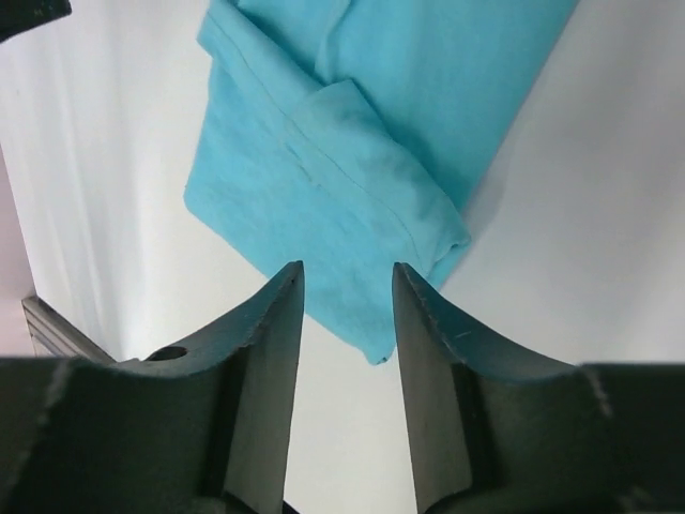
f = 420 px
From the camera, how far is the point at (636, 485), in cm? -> 2.8
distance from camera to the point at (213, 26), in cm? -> 26.5
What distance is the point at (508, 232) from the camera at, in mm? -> 206
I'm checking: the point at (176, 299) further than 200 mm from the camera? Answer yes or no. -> yes
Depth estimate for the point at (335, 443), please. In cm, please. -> 31.4
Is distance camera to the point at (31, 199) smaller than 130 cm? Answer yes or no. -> yes
